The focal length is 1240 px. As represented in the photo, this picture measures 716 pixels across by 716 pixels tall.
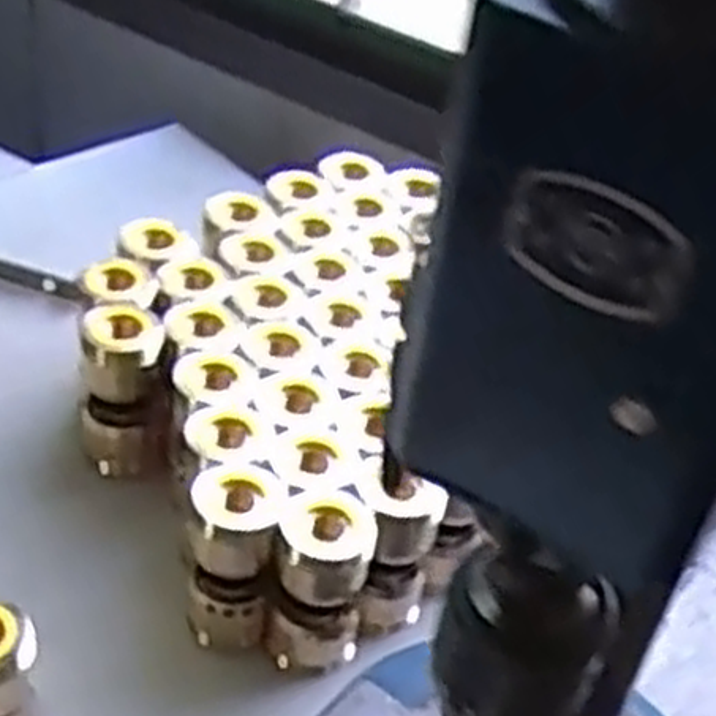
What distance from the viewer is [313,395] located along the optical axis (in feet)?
2.02

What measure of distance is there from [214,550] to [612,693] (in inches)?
7.38

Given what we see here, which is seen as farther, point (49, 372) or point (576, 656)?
point (49, 372)

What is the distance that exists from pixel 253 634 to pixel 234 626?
0.035 feet

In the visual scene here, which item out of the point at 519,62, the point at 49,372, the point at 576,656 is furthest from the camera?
the point at 49,372

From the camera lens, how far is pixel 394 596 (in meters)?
0.59

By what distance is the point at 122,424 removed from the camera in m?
0.66

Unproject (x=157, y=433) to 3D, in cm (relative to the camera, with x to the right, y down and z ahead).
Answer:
(-10.8, 4.1, 66.4)

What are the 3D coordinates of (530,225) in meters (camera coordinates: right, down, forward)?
(0.028, -0.022, 0.207)

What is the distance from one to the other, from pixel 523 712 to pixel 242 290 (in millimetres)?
405

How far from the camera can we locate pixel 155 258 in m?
0.69

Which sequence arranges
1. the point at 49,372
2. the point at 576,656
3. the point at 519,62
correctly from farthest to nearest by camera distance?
1. the point at 49,372
2. the point at 576,656
3. the point at 519,62

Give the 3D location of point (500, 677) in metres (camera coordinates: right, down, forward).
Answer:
(0.035, 0.079, 0.299)

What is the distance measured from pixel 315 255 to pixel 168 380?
0.14 m

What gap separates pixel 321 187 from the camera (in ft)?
2.54

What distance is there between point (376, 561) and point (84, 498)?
0.18 m

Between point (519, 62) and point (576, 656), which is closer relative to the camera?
point (519, 62)

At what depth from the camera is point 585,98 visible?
200 mm

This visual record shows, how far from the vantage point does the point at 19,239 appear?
87.6 centimetres

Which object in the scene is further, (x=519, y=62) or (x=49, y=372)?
(x=49, y=372)

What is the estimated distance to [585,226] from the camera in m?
0.20

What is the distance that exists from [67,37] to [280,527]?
0.62 m

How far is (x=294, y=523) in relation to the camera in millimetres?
550
